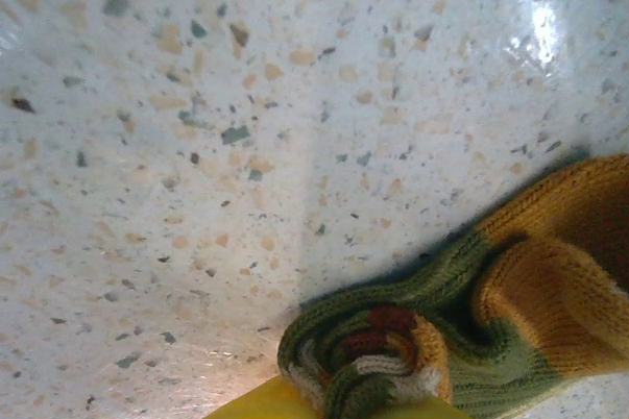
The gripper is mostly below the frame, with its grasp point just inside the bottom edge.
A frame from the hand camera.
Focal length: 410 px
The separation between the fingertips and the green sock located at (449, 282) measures 3.7 cm.
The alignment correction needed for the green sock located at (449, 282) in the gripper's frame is 2.3 cm right and 2.8 cm up.
